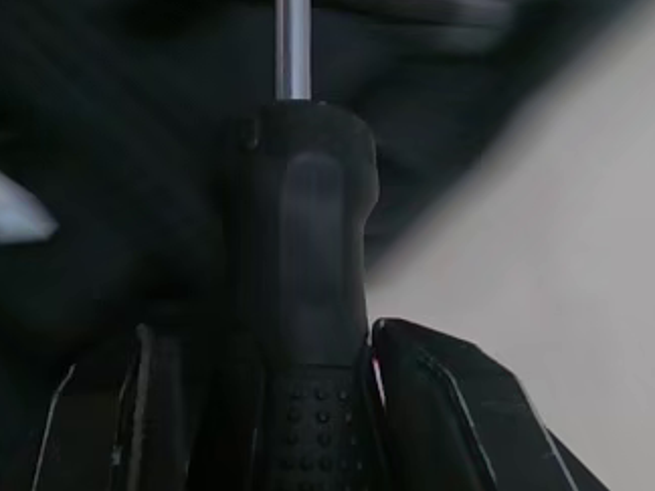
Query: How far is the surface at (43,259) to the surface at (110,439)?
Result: 3.5 in
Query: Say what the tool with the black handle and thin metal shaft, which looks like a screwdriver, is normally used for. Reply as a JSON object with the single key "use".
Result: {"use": "turning screws to tighten or loosen them"}
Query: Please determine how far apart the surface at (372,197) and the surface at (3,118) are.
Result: 3.5 in
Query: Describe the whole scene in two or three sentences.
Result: A tool with a black handle and a thin metal shaft points up the middle of the view, between dark gripper fingers at the bottom. Behind it is a blurry, dark area, with a plain pale surface on the right. The lighting is dim and much of the image is soft.
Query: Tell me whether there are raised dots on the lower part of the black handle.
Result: Yes, there are.
